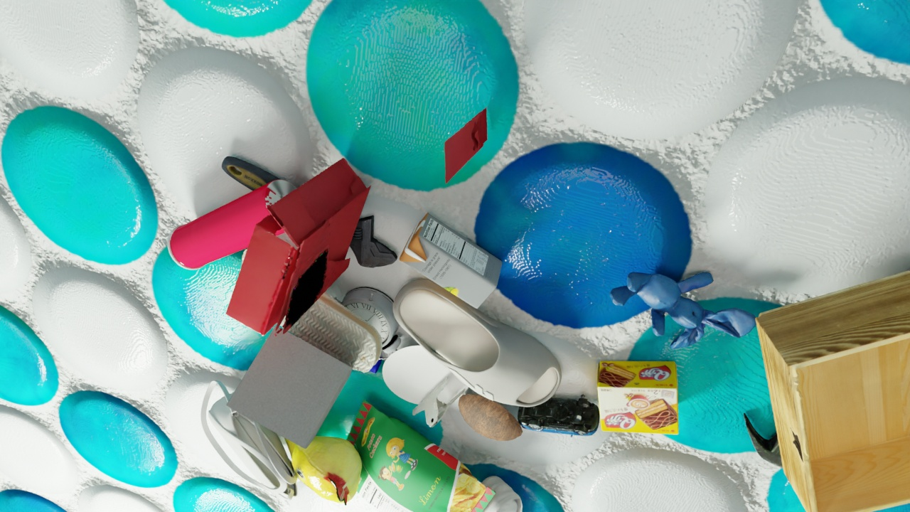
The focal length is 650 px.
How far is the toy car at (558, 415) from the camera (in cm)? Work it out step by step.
Edge pixels: (517, 415), (599, 415)
Actual span across the view ≈ 12.1 cm
Span in the image = 599 - 517 = 82 px
Depth = focal length × actual span / span in the image = 650 × 12.1 / 82 = 95.9 cm
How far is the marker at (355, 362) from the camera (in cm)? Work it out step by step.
Edge pixels: (302, 338), (378, 349)
Actual span across the view ≈ 12.1 cm
Span in the image = √((378 - 302)² + (349 - 338)²) = 77 px
Depth = focal length × actual span / span in the image = 650 × 12.1 / 77 = 102.1 cm
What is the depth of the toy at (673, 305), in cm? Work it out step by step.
Edge pixels: (610, 293), (754, 327)
Actual span across the view ≈ 18.7 cm
Span in the image = √((754 - 610)² + (327 - 293)²) = 148 px
Depth = focal length × actual span / span in the image = 650 × 18.7 / 148 = 82.1 cm
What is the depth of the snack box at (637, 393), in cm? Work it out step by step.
Edge pixels: (597, 397), (678, 397)
Actual span across the view ≈ 11.1 cm
Span in the image = 678 - 597 = 81 px
Depth = focal length × actual span / span in the image = 650 × 11.1 / 81 = 89.1 cm
